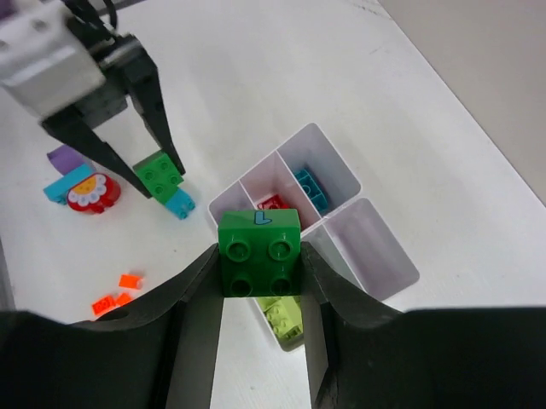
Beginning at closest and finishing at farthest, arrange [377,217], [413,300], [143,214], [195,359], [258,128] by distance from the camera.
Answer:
1. [195,359]
2. [377,217]
3. [413,300]
4. [143,214]
5. [258,128]

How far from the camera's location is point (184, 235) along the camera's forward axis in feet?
1.504

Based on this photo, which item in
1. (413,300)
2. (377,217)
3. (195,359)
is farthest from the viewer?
(413,300)

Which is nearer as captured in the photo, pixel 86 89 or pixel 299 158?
pixel 86 89

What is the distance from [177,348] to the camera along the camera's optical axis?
7.3 centimetres

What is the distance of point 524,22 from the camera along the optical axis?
37.5cm

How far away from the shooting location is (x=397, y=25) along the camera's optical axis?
0.566 meters

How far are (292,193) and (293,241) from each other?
269mm

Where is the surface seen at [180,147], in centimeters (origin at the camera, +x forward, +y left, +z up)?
(50.2, 14.1, 8.8)

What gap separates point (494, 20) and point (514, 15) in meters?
0.025

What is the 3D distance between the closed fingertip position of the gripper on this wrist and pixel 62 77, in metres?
0.135

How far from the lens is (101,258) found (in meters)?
0.451

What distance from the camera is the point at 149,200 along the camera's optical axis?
1.563ft

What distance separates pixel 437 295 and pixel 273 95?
36.9 centimetres

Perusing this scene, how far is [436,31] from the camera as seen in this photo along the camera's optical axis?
19.55 inches

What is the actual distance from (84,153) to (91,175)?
0.233 metres

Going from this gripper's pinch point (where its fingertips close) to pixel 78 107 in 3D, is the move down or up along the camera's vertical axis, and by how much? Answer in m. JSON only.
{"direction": "up", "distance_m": 0.090}

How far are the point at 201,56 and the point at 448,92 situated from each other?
0.400 meters

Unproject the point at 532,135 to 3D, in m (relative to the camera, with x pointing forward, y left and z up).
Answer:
(0.425, -0.330, 0.092)

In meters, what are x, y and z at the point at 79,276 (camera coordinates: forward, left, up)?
(0.444, 0.259, -0.093)

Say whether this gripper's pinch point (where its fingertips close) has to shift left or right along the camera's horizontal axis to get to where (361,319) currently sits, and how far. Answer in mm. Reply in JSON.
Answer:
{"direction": "right", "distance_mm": 23}

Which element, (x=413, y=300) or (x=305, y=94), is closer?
(x=413, y=300)

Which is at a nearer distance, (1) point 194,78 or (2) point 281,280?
(2) point 281,280

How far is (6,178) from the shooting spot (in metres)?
0.495

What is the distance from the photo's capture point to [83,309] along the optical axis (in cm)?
43.0

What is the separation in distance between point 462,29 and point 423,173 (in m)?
0.199

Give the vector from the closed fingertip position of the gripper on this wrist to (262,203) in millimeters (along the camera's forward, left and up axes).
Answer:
(296, 11, 24)
